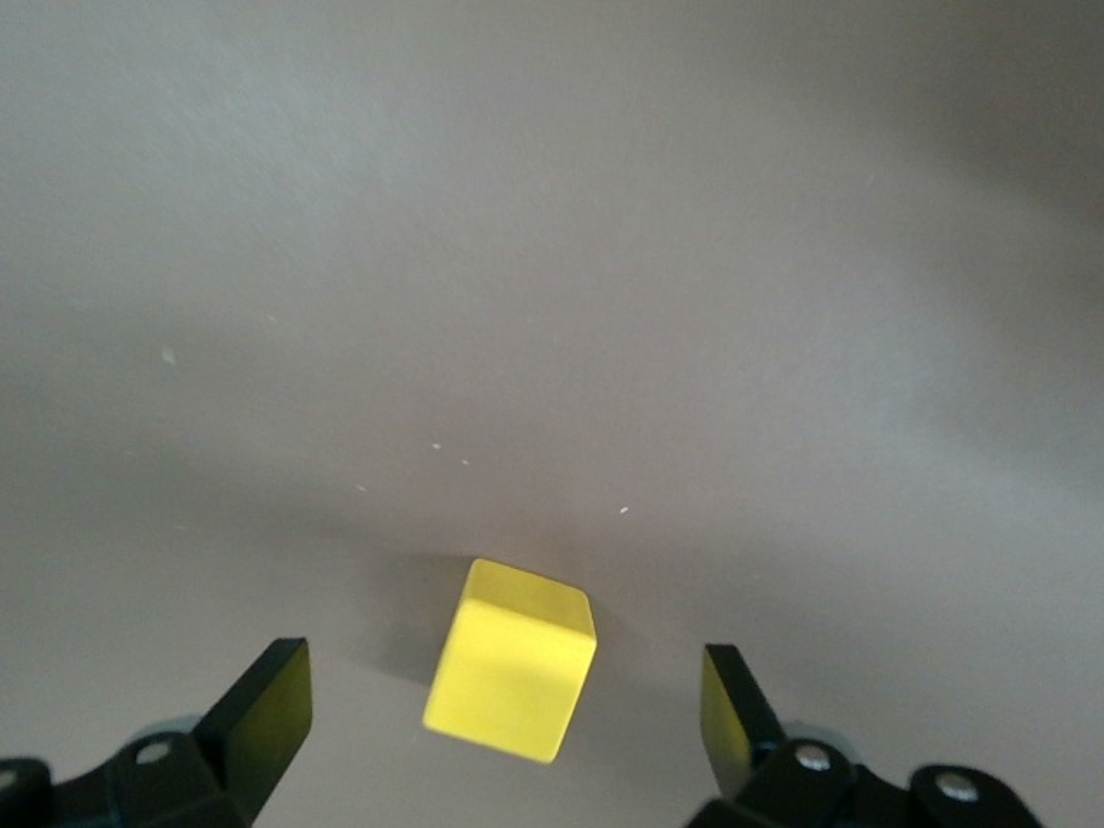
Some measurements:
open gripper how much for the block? 5.0 cm
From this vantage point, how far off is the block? 22.7 cm
